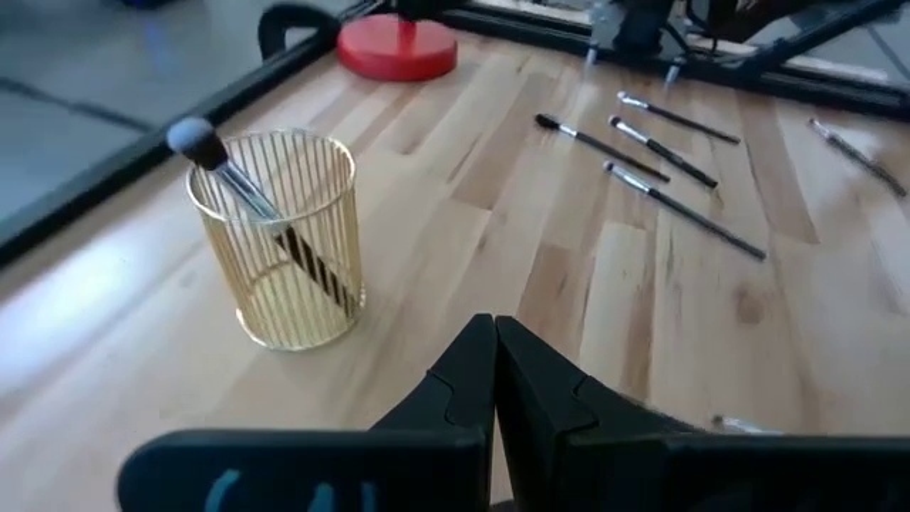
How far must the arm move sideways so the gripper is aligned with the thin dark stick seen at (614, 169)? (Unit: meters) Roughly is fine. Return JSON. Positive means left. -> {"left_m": -0.14}
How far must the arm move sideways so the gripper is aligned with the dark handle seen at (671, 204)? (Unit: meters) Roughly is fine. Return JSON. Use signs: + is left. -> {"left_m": -0.17}
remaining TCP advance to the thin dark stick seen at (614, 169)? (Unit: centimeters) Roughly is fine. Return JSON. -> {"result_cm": 34}
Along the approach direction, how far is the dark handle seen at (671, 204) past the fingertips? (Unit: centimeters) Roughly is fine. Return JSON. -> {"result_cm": 30}
